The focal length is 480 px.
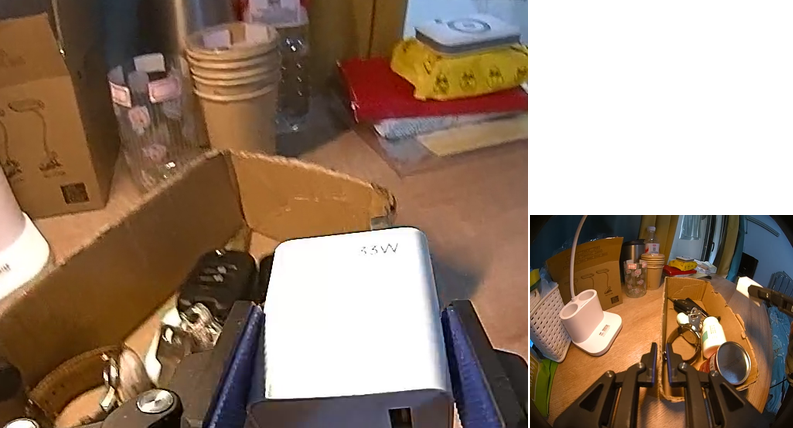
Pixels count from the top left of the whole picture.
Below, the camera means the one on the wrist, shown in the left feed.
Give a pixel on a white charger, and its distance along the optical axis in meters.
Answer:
[355,338], 0.105 meters

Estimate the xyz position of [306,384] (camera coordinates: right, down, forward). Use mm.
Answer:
(8, 38, 100)

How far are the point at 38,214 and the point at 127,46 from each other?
170mm

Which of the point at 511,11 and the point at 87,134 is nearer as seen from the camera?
the point at 87,134

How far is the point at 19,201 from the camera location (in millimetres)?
367

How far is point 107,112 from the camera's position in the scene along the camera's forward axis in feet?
1.345

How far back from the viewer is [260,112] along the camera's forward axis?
0.361m

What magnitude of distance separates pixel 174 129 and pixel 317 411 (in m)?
0.283

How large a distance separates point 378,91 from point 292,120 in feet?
0.279

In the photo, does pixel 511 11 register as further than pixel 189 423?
Yes

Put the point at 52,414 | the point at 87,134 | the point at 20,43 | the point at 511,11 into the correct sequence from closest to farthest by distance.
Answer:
the point at 52,414
the point at 20,43
the point at 87,134
the point at 511,11

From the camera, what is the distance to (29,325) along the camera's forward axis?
223 mm

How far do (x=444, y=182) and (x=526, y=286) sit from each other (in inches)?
4.87

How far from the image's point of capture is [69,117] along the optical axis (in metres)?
0.332

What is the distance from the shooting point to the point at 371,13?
45.6 cm

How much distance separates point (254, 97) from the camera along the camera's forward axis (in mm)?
347

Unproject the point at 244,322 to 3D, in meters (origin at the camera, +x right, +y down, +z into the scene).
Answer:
(-0.005, 0.026, 0.112)

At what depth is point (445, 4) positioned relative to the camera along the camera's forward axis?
1.941 metres
